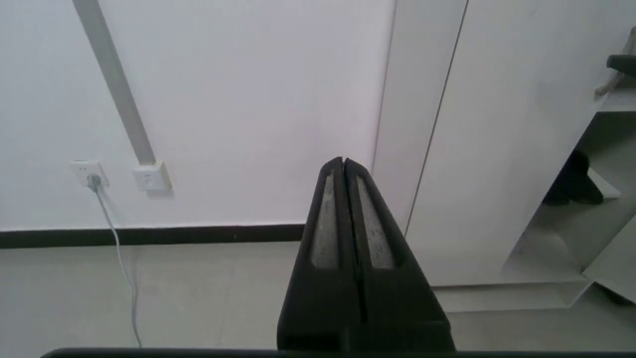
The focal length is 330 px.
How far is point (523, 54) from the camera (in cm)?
37.3
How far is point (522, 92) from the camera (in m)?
0.404
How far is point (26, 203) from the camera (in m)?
0.748
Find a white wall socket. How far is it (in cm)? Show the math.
Position in the image: (151, 174)
Edge pixels: (136, 182), (167, 174)
Size in pixels = √((167 - 136)² + (182 - 174)²) = 32 px
Actual size ≈ 7.1 cm
Depth = focal length · actual size / size in pixels = 330 · 7.1 / 32 = 73.2 cm
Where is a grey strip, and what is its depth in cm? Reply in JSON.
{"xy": [131, 125], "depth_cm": 63.9}
